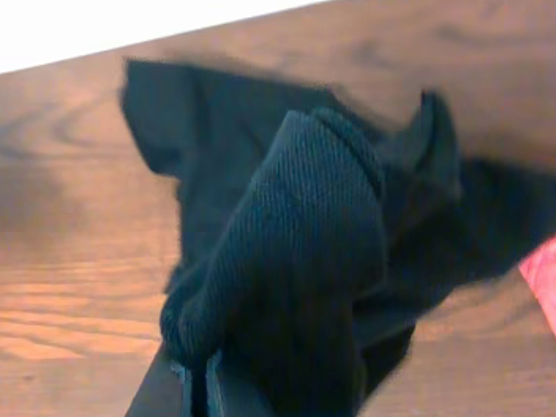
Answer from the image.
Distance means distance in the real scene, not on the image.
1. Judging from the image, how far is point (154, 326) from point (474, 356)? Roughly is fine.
The estimated distance from point (474, 356) to point (154, 326) is 26 centimeters.
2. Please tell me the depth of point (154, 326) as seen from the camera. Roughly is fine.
The image puts point (154, 326) at a depth of 45 centimeters.
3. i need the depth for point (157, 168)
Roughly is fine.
The camera sees point (157, 168) at a depth of 51 centimeters.
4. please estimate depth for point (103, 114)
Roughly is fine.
The distance from the camera to point (103, 114) is 54 centimeters.
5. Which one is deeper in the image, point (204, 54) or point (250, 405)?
Checking point (250, 405) against point (204, 54), the farther from the camera turns out to be point (204, 54).
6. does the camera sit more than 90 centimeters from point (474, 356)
No
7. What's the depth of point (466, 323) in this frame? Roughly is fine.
The image puts point (466, 323) at a depth of 42 centimeters.
